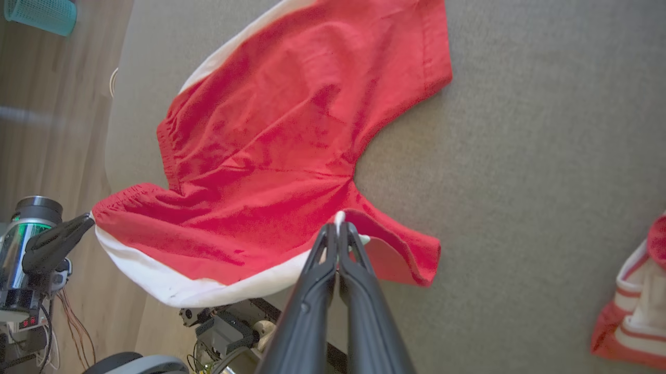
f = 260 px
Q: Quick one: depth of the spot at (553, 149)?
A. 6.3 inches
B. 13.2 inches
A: A.
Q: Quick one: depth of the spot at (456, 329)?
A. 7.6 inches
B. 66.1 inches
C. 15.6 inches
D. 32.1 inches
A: A.
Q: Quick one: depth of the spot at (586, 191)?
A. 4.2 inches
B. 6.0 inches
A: B.
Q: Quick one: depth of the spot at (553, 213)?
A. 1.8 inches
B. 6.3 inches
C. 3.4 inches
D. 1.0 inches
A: B.
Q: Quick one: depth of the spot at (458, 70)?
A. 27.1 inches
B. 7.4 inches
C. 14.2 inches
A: B.
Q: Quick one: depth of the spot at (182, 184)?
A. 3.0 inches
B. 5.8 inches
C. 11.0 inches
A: C.
